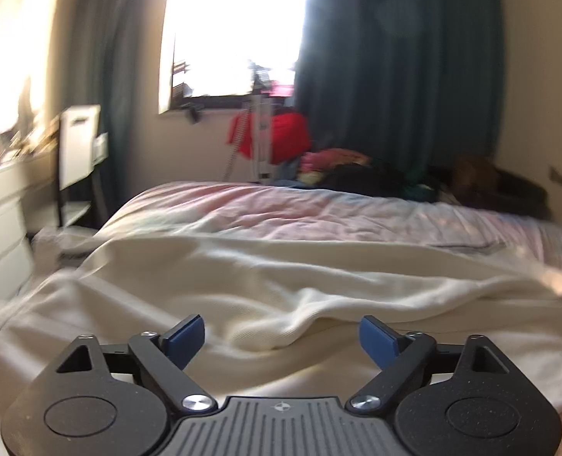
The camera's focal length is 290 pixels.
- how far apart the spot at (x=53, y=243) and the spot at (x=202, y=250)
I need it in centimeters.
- 23.4 cm.
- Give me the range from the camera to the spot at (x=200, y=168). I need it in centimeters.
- 176.1 cm.
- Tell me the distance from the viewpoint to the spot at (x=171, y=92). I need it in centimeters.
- 167.8 cm.
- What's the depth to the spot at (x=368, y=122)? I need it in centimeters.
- 163.9 cm.
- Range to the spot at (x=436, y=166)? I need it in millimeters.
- 1731 mm.
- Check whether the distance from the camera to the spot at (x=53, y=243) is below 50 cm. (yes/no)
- Yes.
